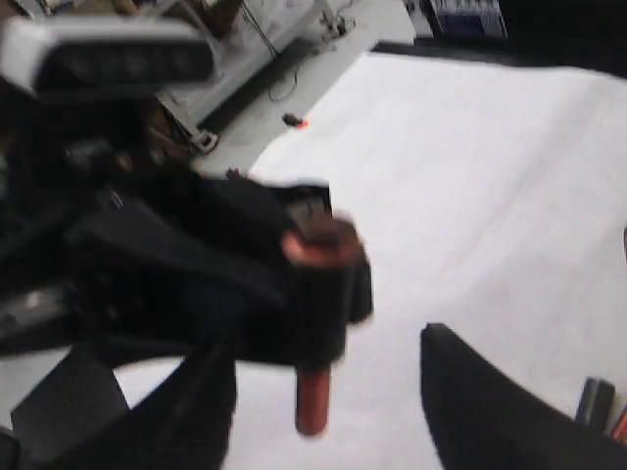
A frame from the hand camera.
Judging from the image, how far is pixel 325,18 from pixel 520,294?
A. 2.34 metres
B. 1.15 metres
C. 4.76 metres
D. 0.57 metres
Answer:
A. 2.34 metres
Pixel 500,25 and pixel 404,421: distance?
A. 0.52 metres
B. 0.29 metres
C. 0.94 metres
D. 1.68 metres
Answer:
A. 0.52 metres
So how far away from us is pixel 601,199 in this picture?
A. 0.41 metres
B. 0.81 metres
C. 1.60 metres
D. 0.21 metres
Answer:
A. 0.41 metres
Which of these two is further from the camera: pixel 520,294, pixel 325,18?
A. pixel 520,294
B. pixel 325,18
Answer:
B. pixel 325,18
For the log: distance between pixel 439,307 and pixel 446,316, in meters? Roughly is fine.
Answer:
0.01 metres
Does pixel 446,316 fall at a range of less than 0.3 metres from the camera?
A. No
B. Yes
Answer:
A. No
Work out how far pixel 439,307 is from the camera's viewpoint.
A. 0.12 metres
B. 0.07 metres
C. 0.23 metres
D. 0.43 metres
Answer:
D. 0.43 metres
